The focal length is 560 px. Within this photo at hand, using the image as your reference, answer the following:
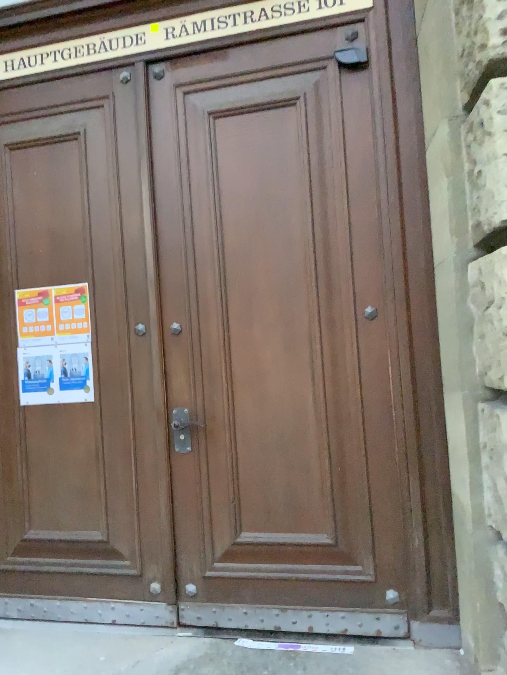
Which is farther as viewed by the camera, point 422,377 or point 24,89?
point 24,89

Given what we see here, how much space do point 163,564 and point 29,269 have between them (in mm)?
1661

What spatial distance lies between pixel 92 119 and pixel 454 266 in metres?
1.96

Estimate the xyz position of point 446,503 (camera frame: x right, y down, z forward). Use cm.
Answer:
(85, 76, 245)

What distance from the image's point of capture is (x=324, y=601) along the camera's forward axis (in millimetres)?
2562

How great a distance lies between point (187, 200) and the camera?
9.04ft

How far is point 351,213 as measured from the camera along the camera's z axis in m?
2.57

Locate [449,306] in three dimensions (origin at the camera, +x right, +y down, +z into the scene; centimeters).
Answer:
(73, -9, 209)

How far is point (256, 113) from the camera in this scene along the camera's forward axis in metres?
2.68

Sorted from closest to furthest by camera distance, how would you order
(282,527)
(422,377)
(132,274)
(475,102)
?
(475,102)
(422,377)
(282,527)
(132,274)

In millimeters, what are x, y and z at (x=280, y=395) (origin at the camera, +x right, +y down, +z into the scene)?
(129, 308, 2635)

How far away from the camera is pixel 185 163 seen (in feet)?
9.07

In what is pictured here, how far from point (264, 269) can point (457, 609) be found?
170 cm

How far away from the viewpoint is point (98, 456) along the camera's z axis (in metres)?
2.84

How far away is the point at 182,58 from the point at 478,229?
1717 millimetres

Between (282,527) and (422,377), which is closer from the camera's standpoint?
(422,377)

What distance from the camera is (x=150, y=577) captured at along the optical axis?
2.77m

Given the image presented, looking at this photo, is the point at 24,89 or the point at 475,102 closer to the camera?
the point at 475,102

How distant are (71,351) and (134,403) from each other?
1.46 feet

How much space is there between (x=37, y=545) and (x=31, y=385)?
834 millimetres

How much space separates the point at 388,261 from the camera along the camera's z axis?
2.52 m

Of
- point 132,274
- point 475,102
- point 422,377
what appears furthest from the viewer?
point 132,274

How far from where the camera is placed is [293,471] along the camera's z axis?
2.62 meters
